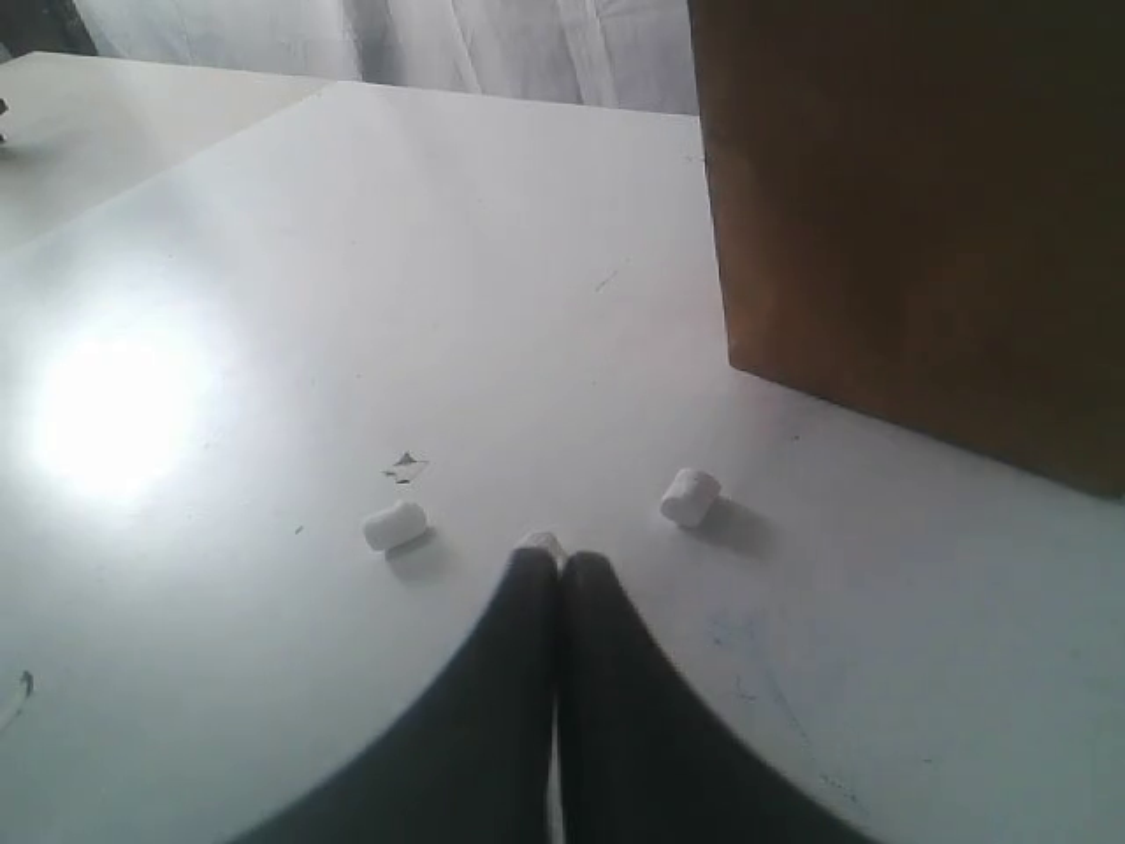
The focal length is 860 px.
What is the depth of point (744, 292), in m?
0.495
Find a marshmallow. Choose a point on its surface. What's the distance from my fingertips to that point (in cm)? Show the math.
Where the fingertips would meet: at (557, 615), depth ≈ 12.0 cm
Marshmallow: at (693, 491), depth ≈ 44.2 cm
Ahead = object depth - fingertip depth = 44.2 - 12.0 = 32.2 cm
Right of the fingertips ≈ 6.8 cm
Down from the fingertips ≈ 2.2 cm
Distance = sqrt(ahead^2 + right^2 + down^2) = sqrt(32.2^2 + 6.8^2 + 2.2^2) = 33.0 cm
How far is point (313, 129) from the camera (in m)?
1.194
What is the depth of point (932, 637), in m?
0.366
